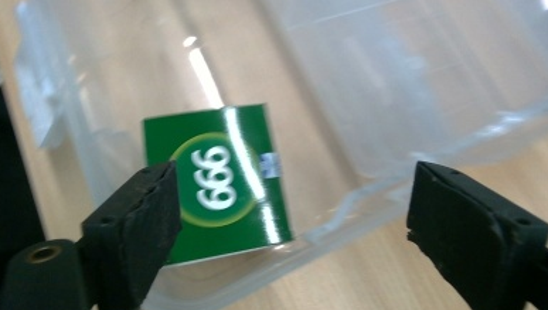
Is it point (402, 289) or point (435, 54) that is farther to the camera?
point (435, 54)

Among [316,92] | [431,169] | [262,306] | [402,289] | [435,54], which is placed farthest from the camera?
[435,54]

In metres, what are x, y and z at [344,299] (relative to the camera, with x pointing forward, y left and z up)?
(0.244, -0.056, -0.115)

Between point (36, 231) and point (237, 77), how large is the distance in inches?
8.38

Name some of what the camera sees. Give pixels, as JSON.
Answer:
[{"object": "clear box wall", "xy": [363, 194]}, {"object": "green packet", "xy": [215, 183]}]

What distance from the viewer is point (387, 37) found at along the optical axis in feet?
1.13

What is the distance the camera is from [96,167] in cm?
24.1

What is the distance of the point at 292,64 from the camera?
309mm

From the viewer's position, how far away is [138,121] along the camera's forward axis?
26.0 cm

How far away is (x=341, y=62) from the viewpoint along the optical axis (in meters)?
0.32

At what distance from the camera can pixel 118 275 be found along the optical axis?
65mm

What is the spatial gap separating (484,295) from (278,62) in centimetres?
27.0

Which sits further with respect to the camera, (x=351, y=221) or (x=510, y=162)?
(x=510, y=162)

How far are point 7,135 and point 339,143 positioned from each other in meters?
0.30

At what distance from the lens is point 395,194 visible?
282 mm

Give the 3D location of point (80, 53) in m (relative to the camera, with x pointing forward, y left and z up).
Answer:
(0.271, 0.174, 0.091)

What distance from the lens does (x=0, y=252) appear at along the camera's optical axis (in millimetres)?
220

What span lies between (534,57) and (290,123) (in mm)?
325
